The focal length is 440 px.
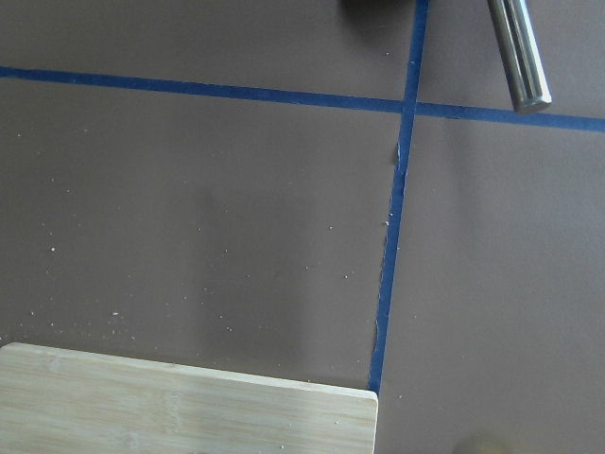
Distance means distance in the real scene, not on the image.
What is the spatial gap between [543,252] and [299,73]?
24.5cm

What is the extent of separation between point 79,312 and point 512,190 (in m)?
0.383

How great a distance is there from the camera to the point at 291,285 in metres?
0.369

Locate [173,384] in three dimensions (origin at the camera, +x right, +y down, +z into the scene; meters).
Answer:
(-0.109, 0.133, 0.367)

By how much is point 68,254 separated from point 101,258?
31 mm

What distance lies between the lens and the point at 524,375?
355 mm

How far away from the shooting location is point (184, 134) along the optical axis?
373mm

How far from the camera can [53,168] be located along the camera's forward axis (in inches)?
15.17

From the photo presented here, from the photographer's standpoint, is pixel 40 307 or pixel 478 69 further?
pixel 40 307

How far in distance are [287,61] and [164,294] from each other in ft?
0.736

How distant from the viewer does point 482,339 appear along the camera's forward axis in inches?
14.05

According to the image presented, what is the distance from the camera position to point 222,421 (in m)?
0.364

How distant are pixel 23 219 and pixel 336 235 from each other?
0.917 ft

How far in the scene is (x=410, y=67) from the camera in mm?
353

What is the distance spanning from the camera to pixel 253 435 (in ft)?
1.186

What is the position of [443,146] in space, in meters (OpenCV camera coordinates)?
(0.113, -0.064, 0.353)

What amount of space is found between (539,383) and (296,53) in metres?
0.335

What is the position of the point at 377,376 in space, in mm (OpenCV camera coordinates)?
(62, 126, 365)

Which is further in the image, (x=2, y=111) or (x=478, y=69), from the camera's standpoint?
(x=2, y=111)

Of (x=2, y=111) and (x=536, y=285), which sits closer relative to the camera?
(x=536, y=285)

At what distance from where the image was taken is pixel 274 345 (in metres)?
0.373
